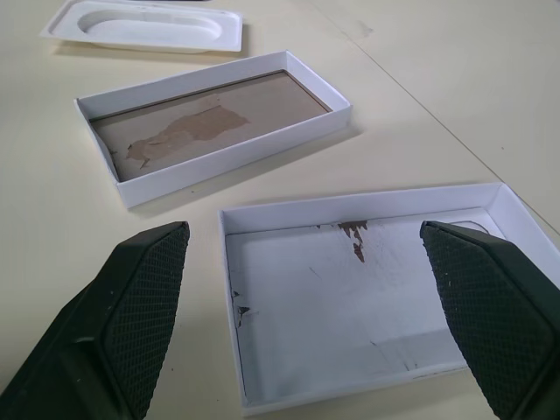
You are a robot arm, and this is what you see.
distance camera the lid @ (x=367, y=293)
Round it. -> Roughly 19 cm
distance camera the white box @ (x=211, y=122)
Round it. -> Roughly 27 cm
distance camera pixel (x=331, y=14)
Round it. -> Roughly 43 cm
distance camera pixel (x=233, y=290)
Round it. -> Roughly 18 cm
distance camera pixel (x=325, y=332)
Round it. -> Roughly 18 cm
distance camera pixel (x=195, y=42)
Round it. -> Roughly 35 cm
